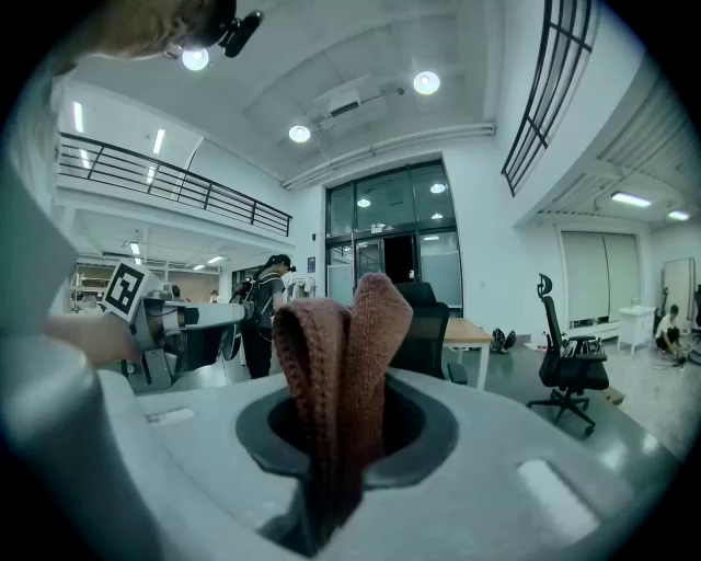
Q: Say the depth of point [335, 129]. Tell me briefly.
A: The z-distance from the camera to point [335, 129] is 3.38 m.
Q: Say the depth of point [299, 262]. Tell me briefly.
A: The z-distance from the camera to point [299, 262] is 4.81 m.
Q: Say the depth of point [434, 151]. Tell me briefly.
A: The z-distance from the camera to point [434, 151] is 3.29 m.
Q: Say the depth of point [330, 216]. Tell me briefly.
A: The z-distance from the camera to point [330, 216] is 4.88 m.
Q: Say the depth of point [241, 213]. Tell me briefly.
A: The z-distance from the camera to point [241, 213] is 3.60 m.
